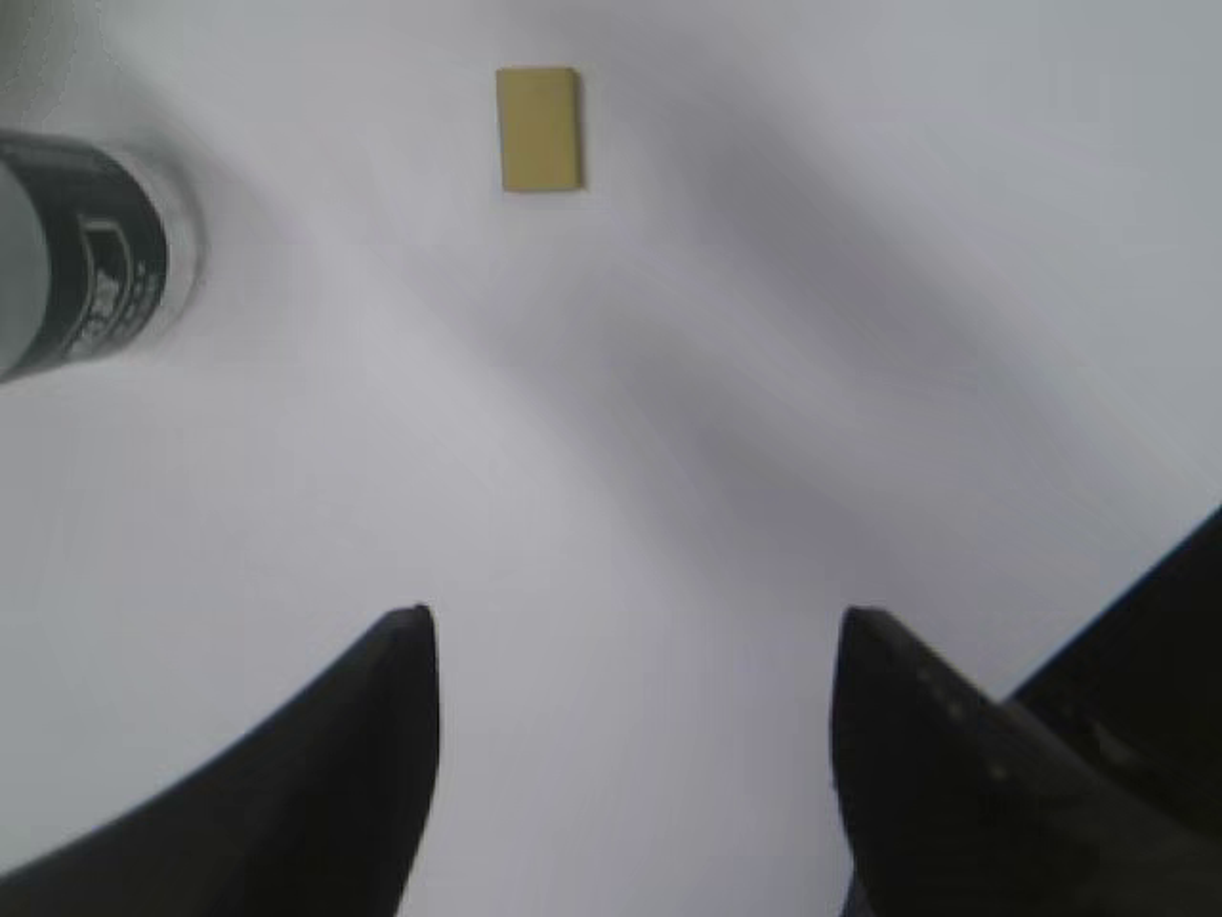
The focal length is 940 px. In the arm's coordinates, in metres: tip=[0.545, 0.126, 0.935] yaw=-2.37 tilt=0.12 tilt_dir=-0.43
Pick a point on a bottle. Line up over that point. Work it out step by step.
Bottle: pixel (100, 224)
Spot straight below the gripper: (646, 396)
Offset right in the image ≈ -0.123 m
Offset up in the image ≈ 0.050 m
Image right, in the arm's axes = (cos(yaw), sin(yaw)) = (cos(-2.37), sin(-2.37)) = (-0.717, -0.697)
Image up, in the arm's axes = (-sin(yaw), cos(yaw)) = (0.697, -0.717)
Move = offset right × image right + offset up × image up = -0.123 × (-0.717, -0.697) + 0.050 × (0.697, -0.717) = (0.123, 0.050) m
New position = tip + move = (0.545, 0.126) + (0.123, 0.050) = (0.668, 0.176) m
Length of the move = √(0.123² + 0.050²) = 0.133 m
Lined up before moving (within 0.02 m)? 0.133 ≥ 0.02, so no
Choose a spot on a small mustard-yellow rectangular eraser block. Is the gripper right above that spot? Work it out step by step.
Small mustard-yellow rectangular eraser block: pixel (537, 96)
Spot straight below the gripper: (646, 396)
Offset right in the image ≈ -0.029 m
Offset up in the image ≈ 0.082 m
Image right, in the arm's axes = (cos(yaw), sin(yaw)) = (cos(-2.37), sin(-2.37)) = (-0.717, -0.697)
Image up, in the arm's axes = (-sin(yaw), cos(yaw)) = (0.697, -0.717)
Move = offset right × image right + offset up × image up = -0.029 × (-0.717, -0.697) + 0.082 × (0.697, -0.717) = (0.078, -0.039) m
New position = tip + move = (0.545, 0.126) + (0.078, -0.039) = (0.623, 0.087) m
Length of the move = √(0.078² + (-0.039)²) = 0.087 m
Lined up (within 0.02 m)? 0.087 ≥ 0.02, so no
